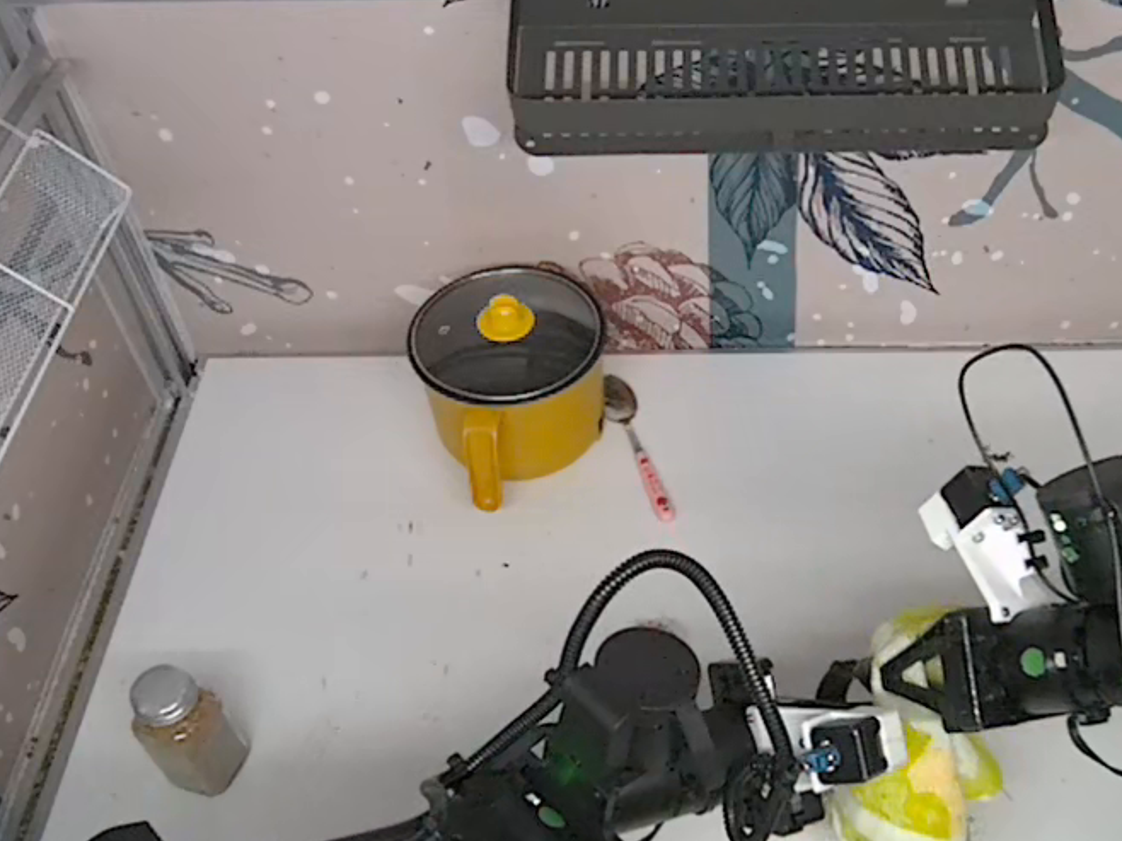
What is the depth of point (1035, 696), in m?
0.67
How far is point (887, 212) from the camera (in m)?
1.17
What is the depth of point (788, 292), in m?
1.23
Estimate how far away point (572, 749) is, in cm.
64.9
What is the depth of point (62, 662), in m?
1.07
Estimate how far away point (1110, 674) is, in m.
0.63
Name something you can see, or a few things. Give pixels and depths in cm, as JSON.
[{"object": "pink handled spoon", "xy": [619, 400], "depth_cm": 118.7}, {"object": "yellow pot with lid", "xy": [508, 359], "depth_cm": 110.4}, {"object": "black hanging wire basket", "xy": [785, 67], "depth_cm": 106.2}]
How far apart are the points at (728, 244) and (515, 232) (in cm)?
20.2
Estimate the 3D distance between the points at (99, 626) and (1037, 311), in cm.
93.3
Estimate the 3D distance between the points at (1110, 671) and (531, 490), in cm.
60.3
